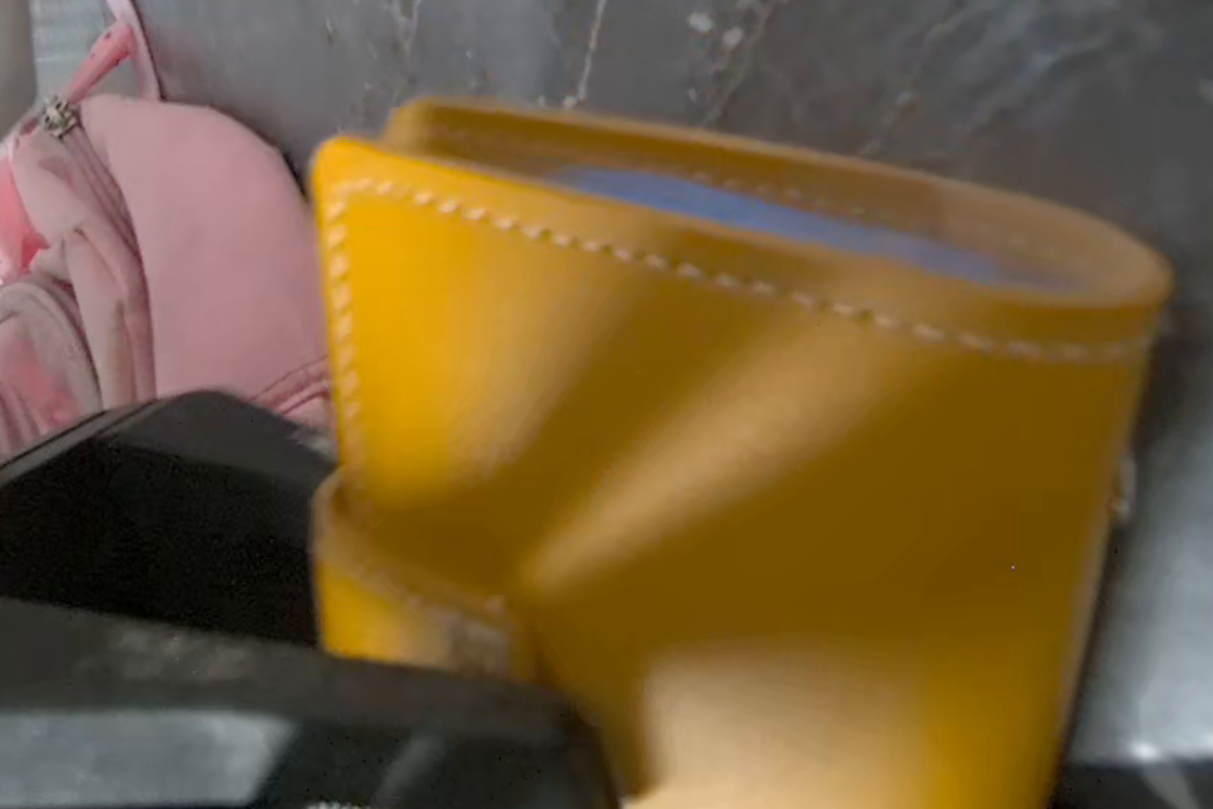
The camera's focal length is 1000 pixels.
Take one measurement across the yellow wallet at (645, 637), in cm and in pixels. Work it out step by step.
Physical span: about 7.5 cm
Edge pixels: (317, 566), (1063, 728)
Span in pixels = sqrt((1063 - 317)^2 + (728 - 566)^2) = 763 px
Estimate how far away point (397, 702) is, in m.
0.09
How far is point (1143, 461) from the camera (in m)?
0.08
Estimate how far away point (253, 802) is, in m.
0.09
